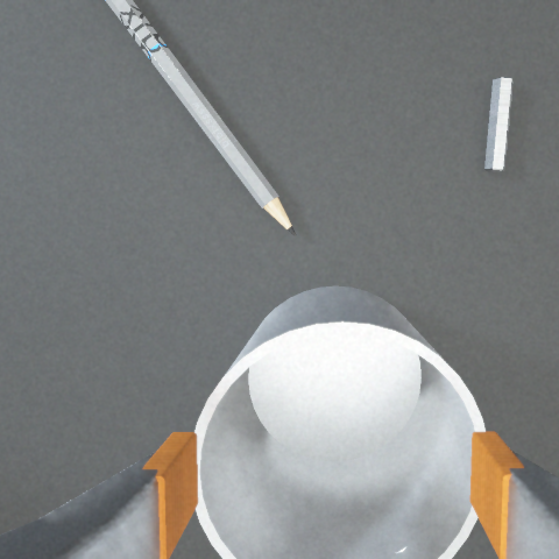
**In the wrist-mounted camera's frame, is an up or a down shift needed to point at the pencil?**
up

**Distance from the jaw tips to the mug along the approach axis?**
0.101m

**My fingers need to get to the driver bit. Left or right, up or down, forward or back, by how much each?**
right 0.073m / up 0.109m / forward 0.095m

**Quick one: fingertip distance to the surface at (x=376, y=184)?**
0.134m

